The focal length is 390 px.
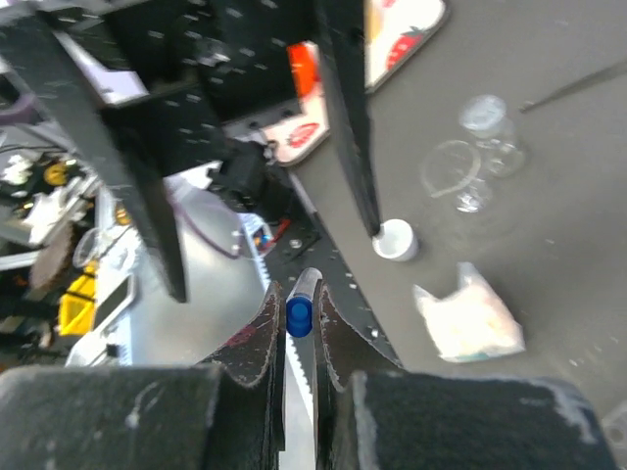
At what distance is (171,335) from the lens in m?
0.68

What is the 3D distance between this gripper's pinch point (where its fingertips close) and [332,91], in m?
0.08

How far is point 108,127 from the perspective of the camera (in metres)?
0.15

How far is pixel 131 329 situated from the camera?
30.67 inches

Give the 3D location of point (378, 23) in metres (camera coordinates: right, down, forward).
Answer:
(0.107, -0.355, 0.627)

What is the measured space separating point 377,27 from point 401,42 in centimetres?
6.7

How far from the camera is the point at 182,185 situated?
0.85m

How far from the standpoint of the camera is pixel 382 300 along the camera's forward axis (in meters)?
0.45

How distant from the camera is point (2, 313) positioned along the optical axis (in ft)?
8.75

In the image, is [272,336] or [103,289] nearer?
[272,336]

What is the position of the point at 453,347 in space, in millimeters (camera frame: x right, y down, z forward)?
(131, 102, 360)

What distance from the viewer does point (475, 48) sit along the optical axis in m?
0.50

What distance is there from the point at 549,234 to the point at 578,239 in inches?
0.96

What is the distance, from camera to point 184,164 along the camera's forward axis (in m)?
0.20

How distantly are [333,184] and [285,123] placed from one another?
7.69 inches

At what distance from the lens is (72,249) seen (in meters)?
1.50

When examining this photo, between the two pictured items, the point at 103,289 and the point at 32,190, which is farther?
the point at 32,190

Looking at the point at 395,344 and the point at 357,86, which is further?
the point at 395,344

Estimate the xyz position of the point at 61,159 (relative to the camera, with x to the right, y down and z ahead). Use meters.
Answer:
(-0.846, -0.266, 1.273)

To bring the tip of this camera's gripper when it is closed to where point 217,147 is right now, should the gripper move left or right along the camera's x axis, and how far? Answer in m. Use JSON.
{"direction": "left", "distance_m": 0.046}

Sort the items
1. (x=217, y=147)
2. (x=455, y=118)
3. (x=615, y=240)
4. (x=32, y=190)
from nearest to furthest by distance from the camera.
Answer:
1. (x=217, y=147)
2. (x=615, y=240)
3. (x=455, y=118)
4. (x=32, y=190)

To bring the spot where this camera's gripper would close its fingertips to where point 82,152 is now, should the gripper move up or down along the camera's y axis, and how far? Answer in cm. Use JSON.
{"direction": "up", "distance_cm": 5.4}

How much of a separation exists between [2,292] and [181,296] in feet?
10.87

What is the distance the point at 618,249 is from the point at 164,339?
67.3 centimetres

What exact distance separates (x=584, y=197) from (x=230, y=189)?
0.39 meters

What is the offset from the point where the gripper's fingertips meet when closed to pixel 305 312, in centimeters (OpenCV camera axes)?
(0.1, 0.2, -3.6)

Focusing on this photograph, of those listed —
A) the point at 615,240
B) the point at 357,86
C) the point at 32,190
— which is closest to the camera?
the point at 357,86
